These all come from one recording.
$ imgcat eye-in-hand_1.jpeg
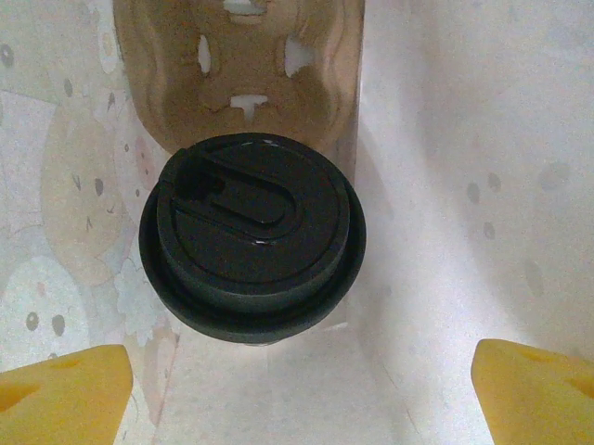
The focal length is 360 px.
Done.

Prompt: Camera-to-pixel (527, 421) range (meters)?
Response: 0.074m.

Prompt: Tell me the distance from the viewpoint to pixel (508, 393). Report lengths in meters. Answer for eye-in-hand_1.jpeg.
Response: 0.079m.

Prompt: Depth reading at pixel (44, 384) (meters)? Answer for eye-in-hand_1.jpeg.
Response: 0.070m.

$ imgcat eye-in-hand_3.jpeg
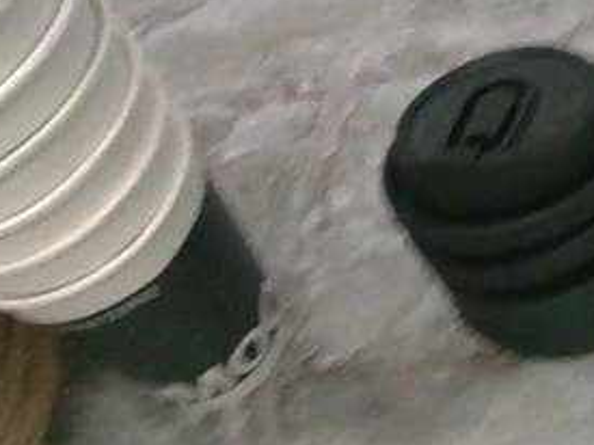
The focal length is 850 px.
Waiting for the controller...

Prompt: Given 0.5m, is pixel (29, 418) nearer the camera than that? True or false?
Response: True.

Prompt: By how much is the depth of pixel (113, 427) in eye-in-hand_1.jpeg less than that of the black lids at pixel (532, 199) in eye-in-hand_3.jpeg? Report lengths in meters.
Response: 0.156m.

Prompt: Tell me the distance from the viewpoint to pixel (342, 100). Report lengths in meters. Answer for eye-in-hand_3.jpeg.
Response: 0.419m.

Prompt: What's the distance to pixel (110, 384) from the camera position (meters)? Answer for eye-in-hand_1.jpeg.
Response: 0.085m.

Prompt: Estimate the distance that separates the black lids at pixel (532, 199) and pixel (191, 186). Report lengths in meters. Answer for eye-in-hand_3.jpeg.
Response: 0.104m.

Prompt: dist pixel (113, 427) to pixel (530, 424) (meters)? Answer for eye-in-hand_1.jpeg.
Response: 0.093m.

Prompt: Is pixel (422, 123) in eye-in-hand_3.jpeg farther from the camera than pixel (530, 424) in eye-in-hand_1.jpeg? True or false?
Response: True.

